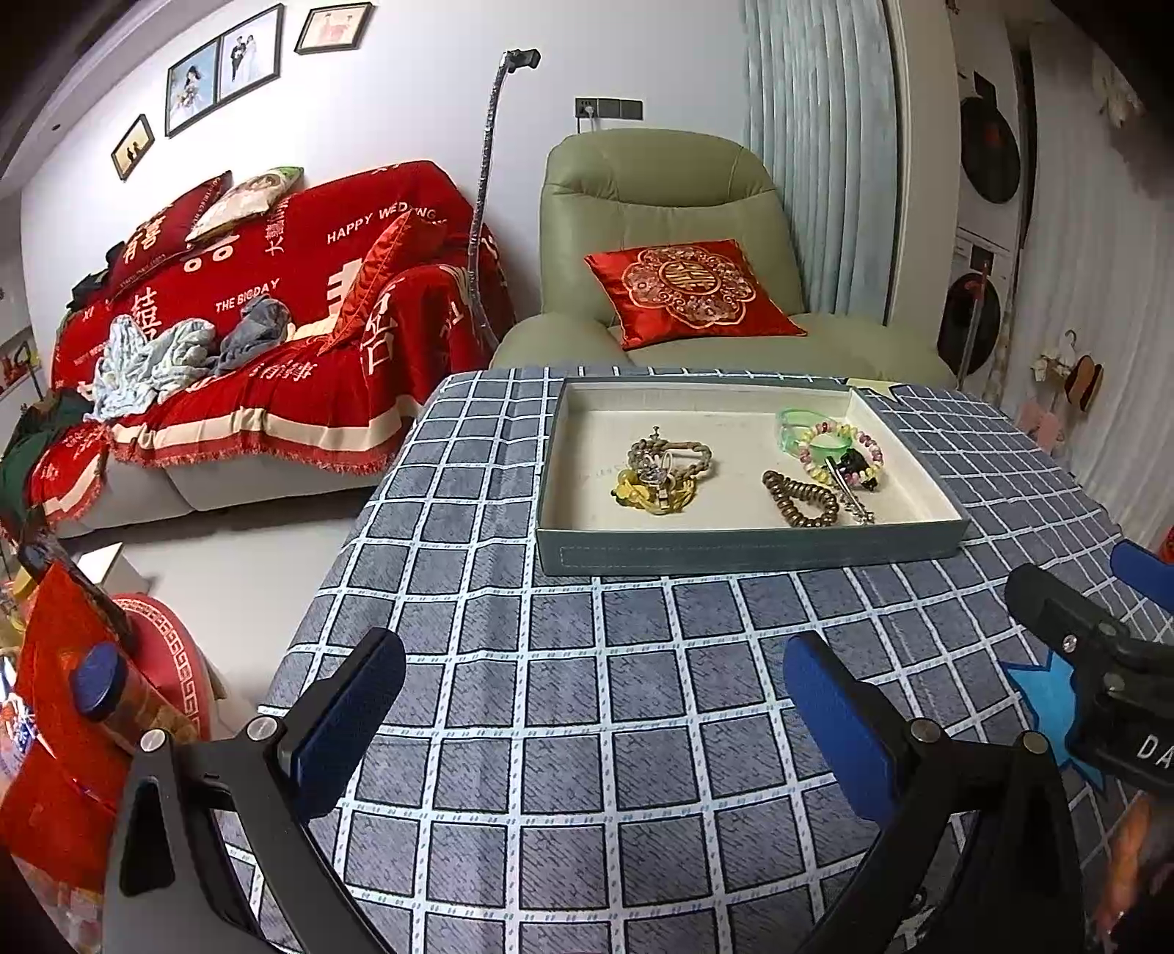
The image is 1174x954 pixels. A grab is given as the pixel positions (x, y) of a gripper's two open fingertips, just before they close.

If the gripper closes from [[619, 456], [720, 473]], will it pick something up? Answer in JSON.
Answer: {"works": true}

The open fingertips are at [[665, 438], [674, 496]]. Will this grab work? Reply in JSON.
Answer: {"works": false, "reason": "finger_hits_object"}

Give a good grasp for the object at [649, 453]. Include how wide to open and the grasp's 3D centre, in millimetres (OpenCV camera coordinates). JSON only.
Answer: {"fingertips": [[617, 458], [715, 487]], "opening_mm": 78, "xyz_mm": [52, -22, 327]}

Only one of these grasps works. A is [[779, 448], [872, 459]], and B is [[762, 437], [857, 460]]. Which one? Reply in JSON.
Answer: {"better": "A", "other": "finger_hits_object"}

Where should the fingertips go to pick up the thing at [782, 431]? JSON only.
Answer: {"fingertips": [[789, 464], [886, 485]]}

